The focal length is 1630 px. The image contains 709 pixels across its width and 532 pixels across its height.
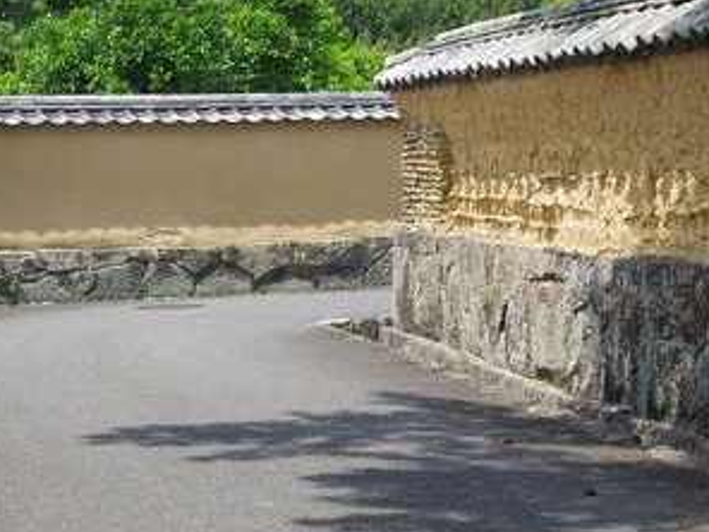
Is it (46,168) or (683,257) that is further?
(46,168)

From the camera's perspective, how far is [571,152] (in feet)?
36.7

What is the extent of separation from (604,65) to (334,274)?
1123cm

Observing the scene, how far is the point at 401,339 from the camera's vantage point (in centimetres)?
1441

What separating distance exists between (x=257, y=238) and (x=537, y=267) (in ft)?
32.9

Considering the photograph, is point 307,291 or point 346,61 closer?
point 307,291

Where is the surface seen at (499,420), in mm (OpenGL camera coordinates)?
(903, -974, -10484)

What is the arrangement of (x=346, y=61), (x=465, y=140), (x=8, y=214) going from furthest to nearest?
1. (x=346, y=61)
2. (x=8, y=214)
3. (x=465, y=140)

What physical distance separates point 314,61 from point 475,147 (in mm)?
15509

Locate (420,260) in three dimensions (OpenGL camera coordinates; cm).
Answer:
(55, 5, -1414)

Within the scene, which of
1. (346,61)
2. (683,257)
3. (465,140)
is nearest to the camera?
(683,257)

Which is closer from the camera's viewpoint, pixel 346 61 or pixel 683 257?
pixel 683 257

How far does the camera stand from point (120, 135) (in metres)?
20.7

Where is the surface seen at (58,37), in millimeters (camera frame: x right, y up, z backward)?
(-4949, 3845, -26883)

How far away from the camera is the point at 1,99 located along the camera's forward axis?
20622mm

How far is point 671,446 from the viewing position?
30.4 ft

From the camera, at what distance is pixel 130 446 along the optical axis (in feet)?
31.0

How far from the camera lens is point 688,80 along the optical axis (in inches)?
375

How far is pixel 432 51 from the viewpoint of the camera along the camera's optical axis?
45.8ft

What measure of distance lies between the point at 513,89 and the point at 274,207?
9538mm

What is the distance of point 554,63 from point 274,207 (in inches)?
419

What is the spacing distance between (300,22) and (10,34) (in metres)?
17.8

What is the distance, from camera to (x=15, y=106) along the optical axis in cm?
2057
